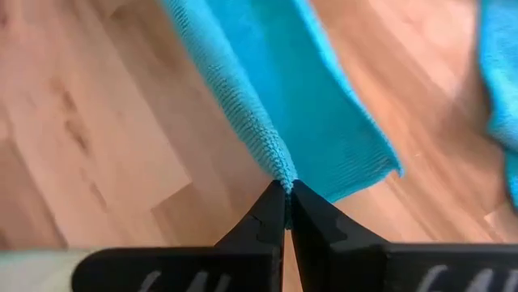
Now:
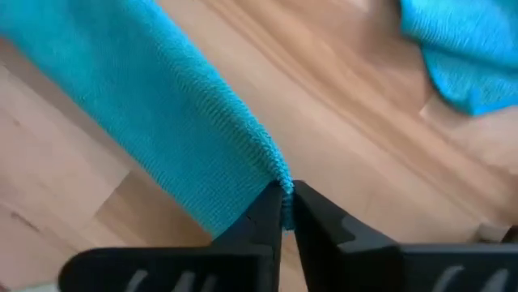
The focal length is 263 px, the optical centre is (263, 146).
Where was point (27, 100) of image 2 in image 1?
[132, 97]
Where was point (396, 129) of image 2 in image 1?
[452, 225]
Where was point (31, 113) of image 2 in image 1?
[130, 108]
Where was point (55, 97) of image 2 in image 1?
[152, 101]
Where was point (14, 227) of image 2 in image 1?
[89, 197]
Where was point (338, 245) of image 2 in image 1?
on the gripper
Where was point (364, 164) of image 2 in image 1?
hidden
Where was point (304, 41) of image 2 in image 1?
[381, 112]
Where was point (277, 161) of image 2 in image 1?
moved
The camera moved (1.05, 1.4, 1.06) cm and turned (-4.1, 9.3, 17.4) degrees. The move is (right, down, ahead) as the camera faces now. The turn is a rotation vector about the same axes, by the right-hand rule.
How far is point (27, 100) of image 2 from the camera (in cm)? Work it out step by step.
Same point in image 1: (132, 97)
Lens distortion: small
Without the rotation = (132, 97) rotated by (4.1, -9.3, -17.4) degrees = (59, 125)
Parallax in x = 59 - 27 = 32 px
Pixels from centre = 59 - 263 = -204 px
Depth = (focal length · move right - pixels from centre · move ahead) / parallax = (263 · 1.05 - (-204) · 1.06) / 32 = (276.15 - (-216.24)) / 32 = 492.39 / 32 = 15.4 cm
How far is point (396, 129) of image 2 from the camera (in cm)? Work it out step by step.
Same point in image 1: (452, 225)
Lens distortion: small
Without the rotation = (452, 225) rotated by (4.1, -9.3, -17.4) degrees = (403, 151)
Parallax in y = 151 - 129 = 22 px
Pixels from centre = 151 - 146 = 5 px
Depth = (focal length · move down - pixels from centre · move ahead) / parallax = (263 · 1.4 - 5 · 1.06) / 22 = (368.2 - 5.3) / 22 = 362.9 / 22 = 16.5 cm
